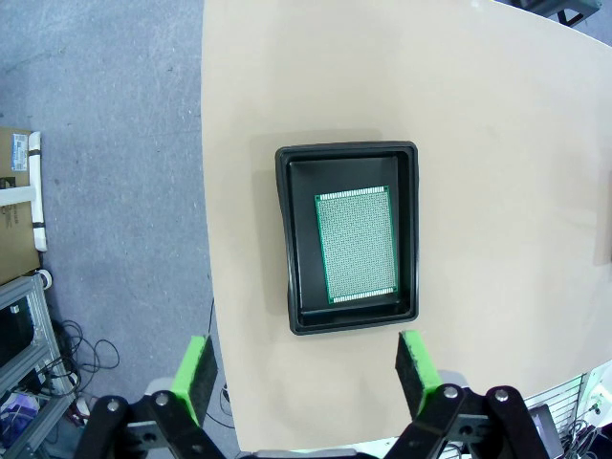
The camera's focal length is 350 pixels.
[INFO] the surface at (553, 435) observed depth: 22.0 inches
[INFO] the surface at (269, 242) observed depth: 14.0 inches
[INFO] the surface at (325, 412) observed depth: 15.7 inches
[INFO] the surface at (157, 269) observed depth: 47.8 inches
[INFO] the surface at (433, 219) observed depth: 14.6 inches
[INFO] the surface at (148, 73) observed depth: 42.5 inches
